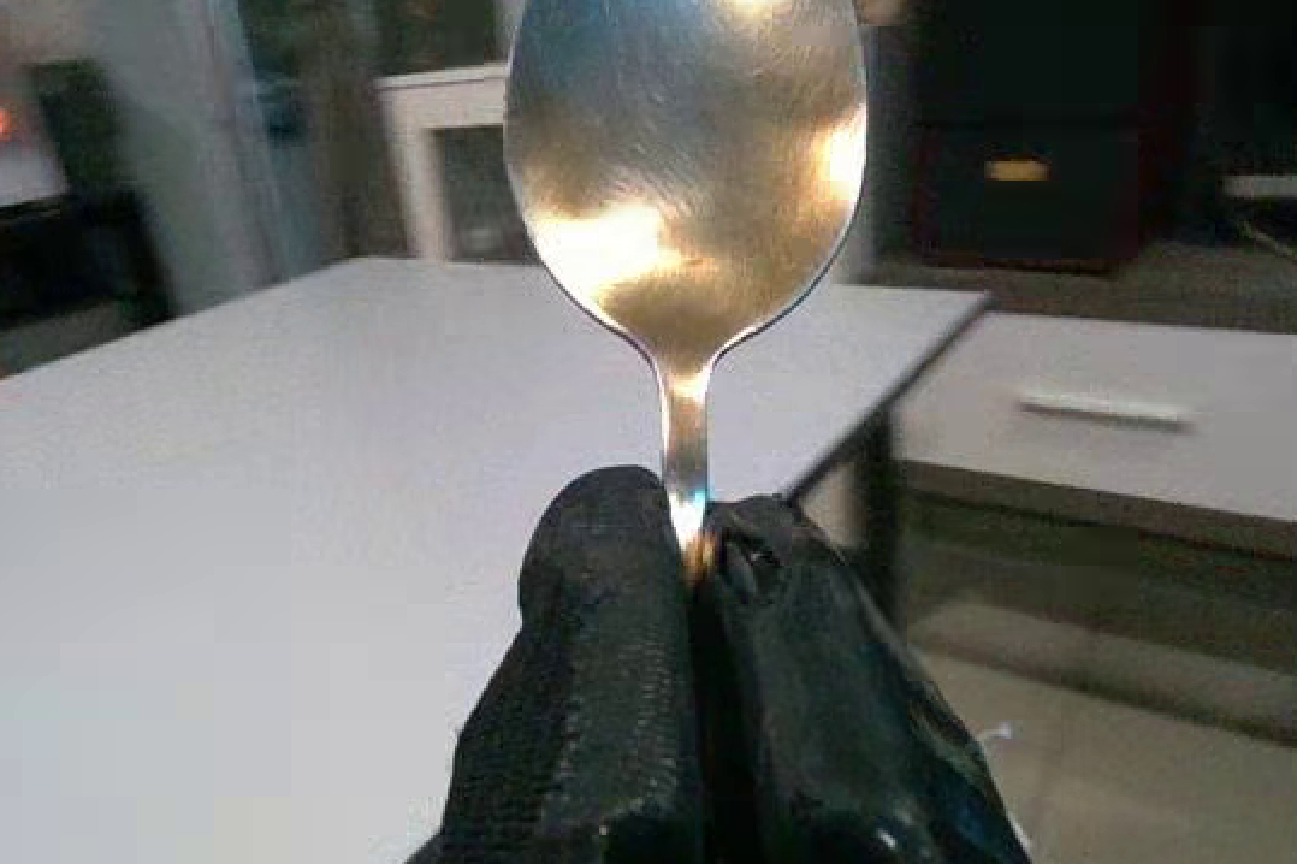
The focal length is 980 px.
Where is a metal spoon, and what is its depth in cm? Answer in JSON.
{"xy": [689, 102], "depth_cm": 11.0}
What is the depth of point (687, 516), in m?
0.101
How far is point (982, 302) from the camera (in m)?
0.677
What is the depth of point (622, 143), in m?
0.111
